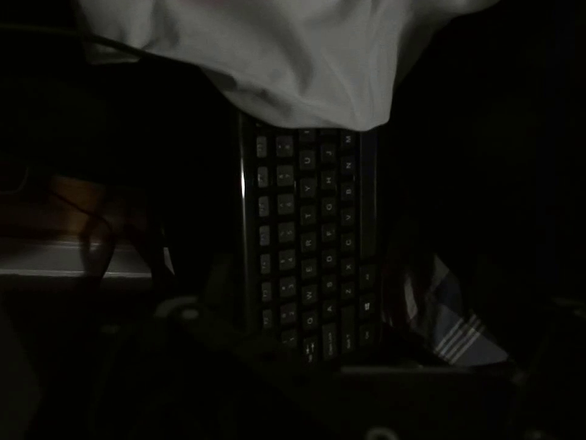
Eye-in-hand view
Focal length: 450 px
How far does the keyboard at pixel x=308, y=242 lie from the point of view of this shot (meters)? 0.313 m.
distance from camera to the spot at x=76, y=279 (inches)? 35.1 in.
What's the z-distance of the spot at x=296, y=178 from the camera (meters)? 0.305 m.
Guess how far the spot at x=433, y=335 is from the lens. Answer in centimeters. 77.2 cm.
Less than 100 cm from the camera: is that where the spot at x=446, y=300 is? Yes.
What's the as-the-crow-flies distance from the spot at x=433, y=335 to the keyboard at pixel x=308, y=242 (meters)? 0.542 m.
